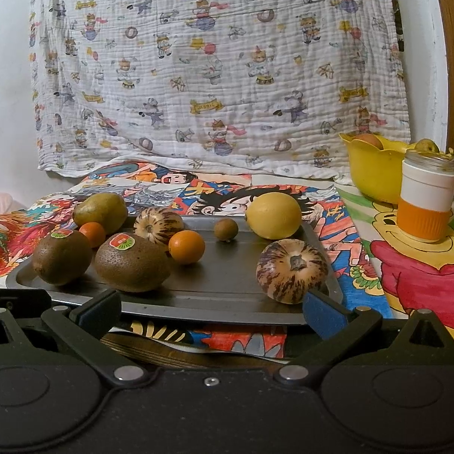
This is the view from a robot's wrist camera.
Which direction, left or right, would you tug the orange-banded jar at pixel x=427, y=198 to get it nearer the middle of the image?
(A) right (B) left
B
Tapping the small brown fruit at pixel x=226, y=229 on its right side as the camera sees it: will that move the small brown fruit at pixel x=226, y=229 away from the orange-banded jar at pixel x=427, y=198?
(A) yes (B) no
A
A puck slides from the yellow bowl at pixel x=372, y=172 horizontally toward the right border of the image. Will it go over the image's central vertical line?
(A) no (B) yes
A
